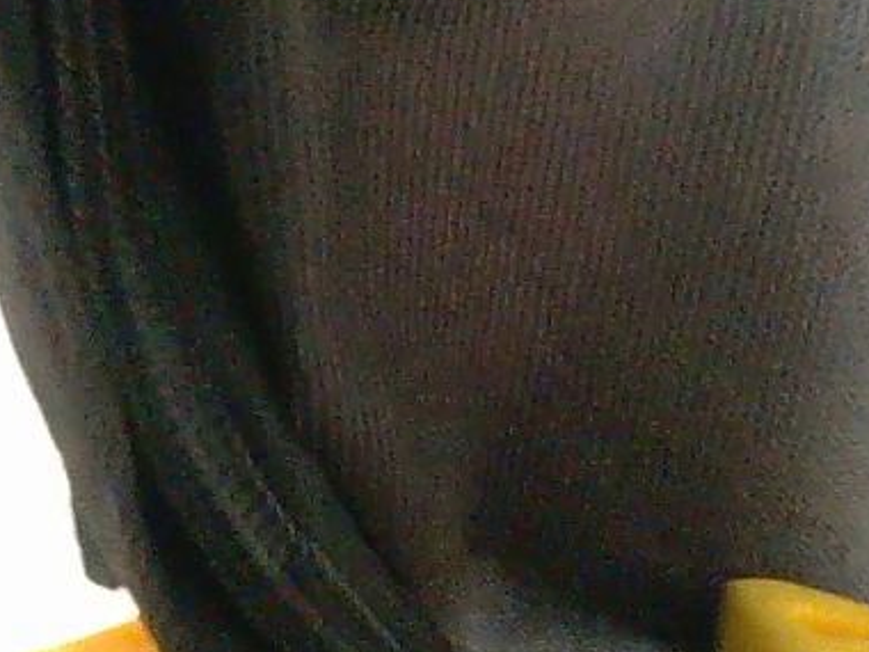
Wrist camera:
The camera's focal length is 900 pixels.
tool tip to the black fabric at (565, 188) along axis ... 0.008 metres
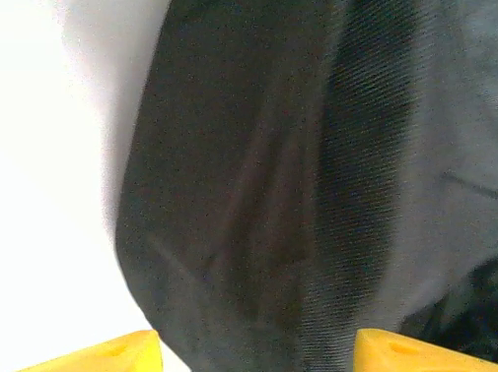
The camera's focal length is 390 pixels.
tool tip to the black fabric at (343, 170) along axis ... 0.028 metres
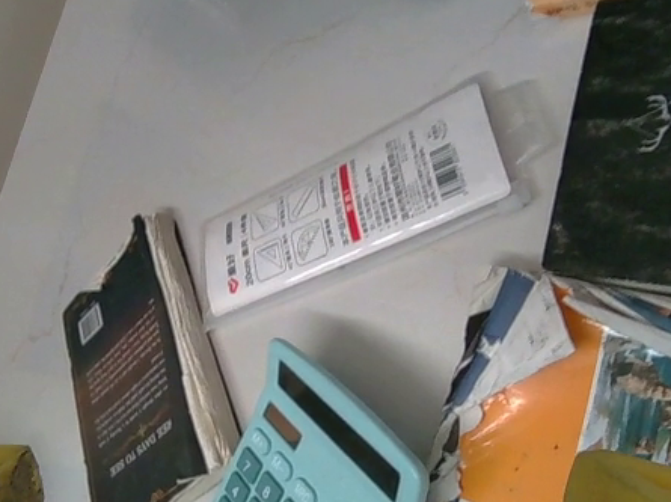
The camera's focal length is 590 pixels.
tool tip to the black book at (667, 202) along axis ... 0.163 metres
